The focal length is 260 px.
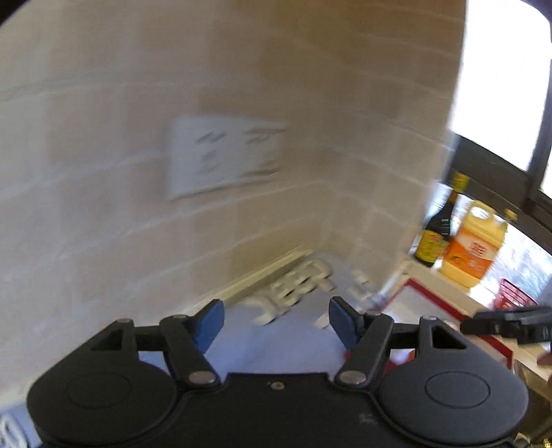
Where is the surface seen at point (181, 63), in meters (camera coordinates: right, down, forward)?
(-0.093, -0.172, 0.189)

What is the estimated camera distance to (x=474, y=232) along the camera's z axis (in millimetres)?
514

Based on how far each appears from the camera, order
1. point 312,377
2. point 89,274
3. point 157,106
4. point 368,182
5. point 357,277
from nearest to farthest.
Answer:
point 312,377
point 157,106
point 89,274
point 368,182
point 357,277

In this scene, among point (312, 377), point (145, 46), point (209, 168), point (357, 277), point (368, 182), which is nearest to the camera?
point (312, 377)

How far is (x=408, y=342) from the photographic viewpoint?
88mm

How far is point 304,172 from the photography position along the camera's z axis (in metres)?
0.434

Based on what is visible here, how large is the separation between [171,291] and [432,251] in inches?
24.28

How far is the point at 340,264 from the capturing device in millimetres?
501

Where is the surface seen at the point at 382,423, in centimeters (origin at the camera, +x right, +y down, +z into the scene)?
(2.3, 4.0, 4.3)

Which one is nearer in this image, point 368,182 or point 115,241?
point 115,241

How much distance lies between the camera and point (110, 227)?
8.68 inches

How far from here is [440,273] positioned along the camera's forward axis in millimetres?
609

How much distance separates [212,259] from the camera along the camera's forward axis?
1.197ft

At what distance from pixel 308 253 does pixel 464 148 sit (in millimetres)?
507

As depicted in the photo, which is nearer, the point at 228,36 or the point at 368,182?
the point at 228,36

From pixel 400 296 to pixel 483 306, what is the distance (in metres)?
0.303

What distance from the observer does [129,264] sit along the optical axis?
25.7cm

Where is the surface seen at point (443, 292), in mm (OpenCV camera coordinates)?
(451, 136, 593)

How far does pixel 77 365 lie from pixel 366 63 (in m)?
0.498

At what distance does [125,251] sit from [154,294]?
0.086 metres

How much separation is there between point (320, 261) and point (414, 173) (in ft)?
0.800

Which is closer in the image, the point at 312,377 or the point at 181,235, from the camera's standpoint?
the point at 312,377

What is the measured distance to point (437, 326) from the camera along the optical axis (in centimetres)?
8.1
